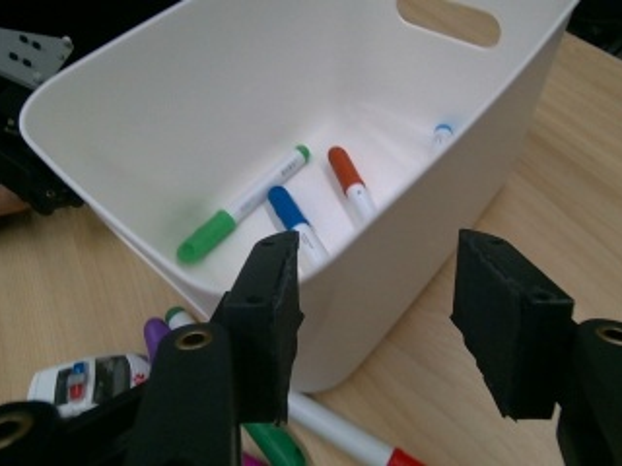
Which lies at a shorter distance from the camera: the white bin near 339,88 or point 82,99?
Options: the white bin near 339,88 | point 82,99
point 82,99
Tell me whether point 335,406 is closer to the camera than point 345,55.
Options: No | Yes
Yes
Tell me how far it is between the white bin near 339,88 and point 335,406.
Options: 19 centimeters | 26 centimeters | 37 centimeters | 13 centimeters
26 centimeters
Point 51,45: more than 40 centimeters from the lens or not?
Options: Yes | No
No
